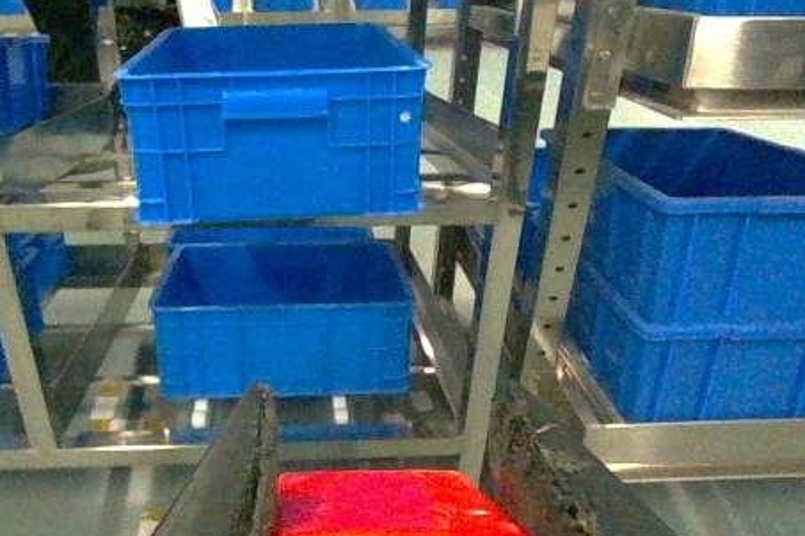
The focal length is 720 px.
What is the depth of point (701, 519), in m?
1.29
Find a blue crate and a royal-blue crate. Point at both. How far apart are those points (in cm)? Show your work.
Blue crate: pixel (260, 121), depth ≈ 73.8 cm
Royal-blue crate: pixel (717, 224), depth ≈ 87.1 cm
Difference in the image plane ≈ 55.7 cm
Depth difference = 87.1 − 73.8 = 13.3 cm
Straight-line distance = √(difference in the image plane² + depth difference²) = √(55.7² + 13.3²) = 57.3 cm
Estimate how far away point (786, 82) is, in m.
0.71
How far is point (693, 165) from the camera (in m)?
1.33
